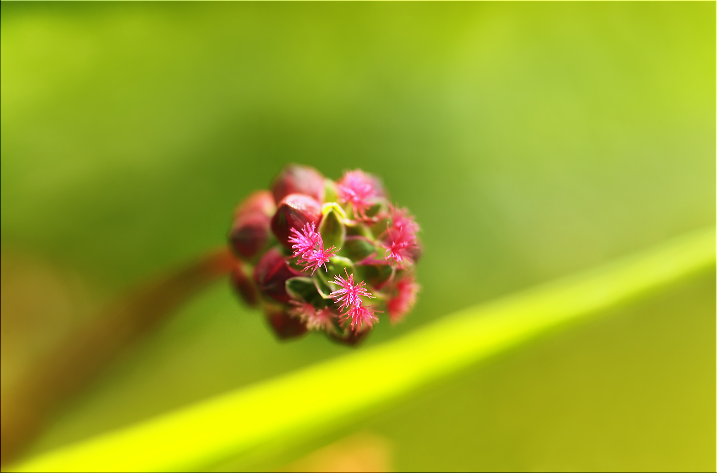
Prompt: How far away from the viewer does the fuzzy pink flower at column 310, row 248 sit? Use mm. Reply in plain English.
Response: The fuzzy pink flower at column 310, row 248 sits 35 mm from the camera.

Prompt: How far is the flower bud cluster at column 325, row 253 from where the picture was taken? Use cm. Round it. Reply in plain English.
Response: The flower bud cluster at column 325, row 253 has a depth from the camera of 4 cm.

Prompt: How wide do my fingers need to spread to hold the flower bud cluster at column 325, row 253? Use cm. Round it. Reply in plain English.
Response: A gripper closing on the flower bud cluster at column 325, row 253 needs an opening of about 1 cm.

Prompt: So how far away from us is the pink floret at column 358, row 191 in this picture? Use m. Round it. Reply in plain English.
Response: Along the camera's viewing axis, the pink floret at column 358, row 191 is 0.04 m out.

